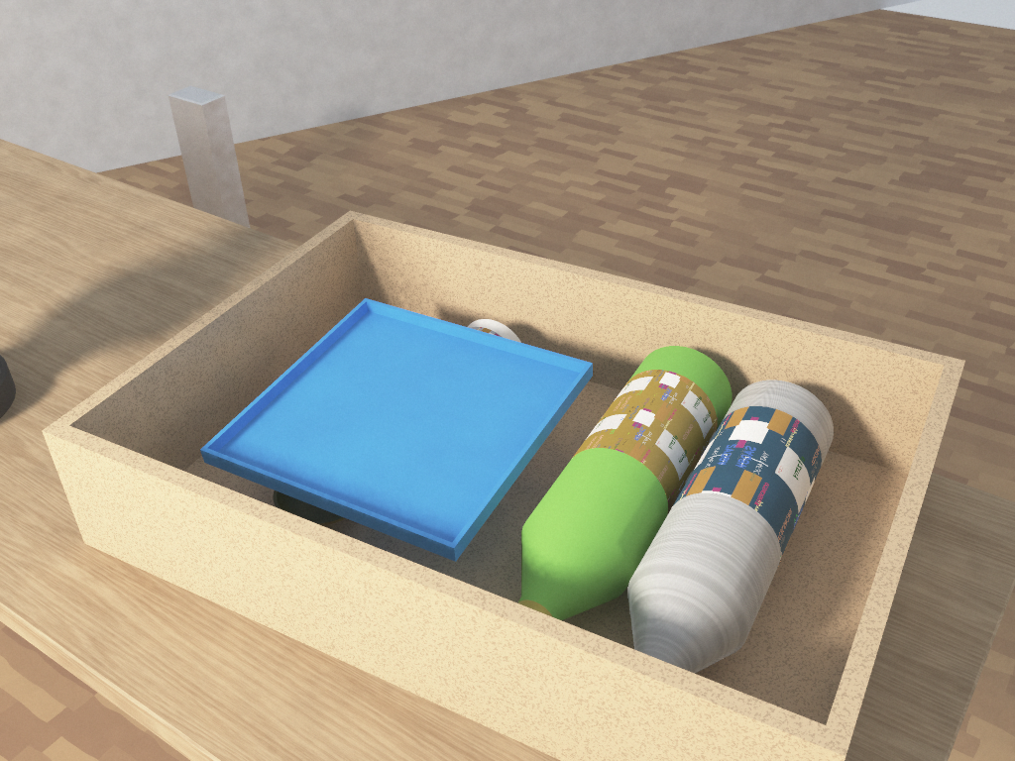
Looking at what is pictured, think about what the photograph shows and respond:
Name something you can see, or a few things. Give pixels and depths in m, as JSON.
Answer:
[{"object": "bottle", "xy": [621, 484], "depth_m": 0.754}]

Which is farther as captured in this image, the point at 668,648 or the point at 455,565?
the point at 455,565

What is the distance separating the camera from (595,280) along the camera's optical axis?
0.93m

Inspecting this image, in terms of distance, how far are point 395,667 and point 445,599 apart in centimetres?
10.4

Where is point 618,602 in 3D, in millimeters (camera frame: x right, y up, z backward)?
(84, -169, -773)

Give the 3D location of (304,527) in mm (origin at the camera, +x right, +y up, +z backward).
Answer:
(-135, -98, -679)

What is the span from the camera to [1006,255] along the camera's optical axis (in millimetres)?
2938

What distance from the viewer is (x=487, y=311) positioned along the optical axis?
3.330ft

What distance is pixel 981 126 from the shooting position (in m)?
3.68

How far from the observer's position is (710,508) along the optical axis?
0.73 metres

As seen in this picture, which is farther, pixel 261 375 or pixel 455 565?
pixel 261 375

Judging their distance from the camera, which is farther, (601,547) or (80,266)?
(80,266)

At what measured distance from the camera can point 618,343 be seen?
0.96 meters

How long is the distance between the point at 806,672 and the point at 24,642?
1.63m

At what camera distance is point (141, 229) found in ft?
4.21

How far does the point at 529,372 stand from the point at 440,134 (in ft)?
9.83

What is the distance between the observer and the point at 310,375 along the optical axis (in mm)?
897

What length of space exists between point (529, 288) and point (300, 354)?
240mm
